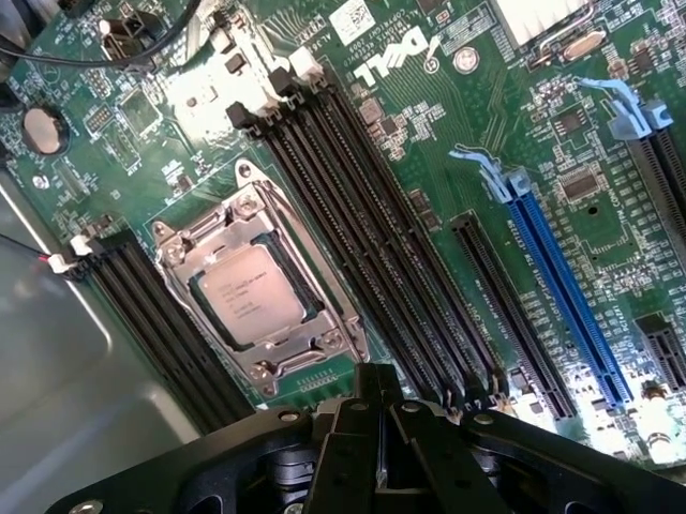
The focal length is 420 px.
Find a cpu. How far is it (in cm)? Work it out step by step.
Pixel: (250, 297)
Edges: (225, 257), (276, 334)
Size in the image = √((276 - 225)² + (334 - 257)²) = 92 px
Physical size ≈ 4.2 cm
Depth = focal length × physical size / size in the image = 420 × 4.2 / 92 = 19.2 cm
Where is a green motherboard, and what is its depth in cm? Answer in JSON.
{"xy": [428, 118], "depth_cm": 15.0}
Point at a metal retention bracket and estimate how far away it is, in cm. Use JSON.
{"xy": [311, 311], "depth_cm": 18.6}
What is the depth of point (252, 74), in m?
0.16
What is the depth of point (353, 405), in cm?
11.2
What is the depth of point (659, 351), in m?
0.14
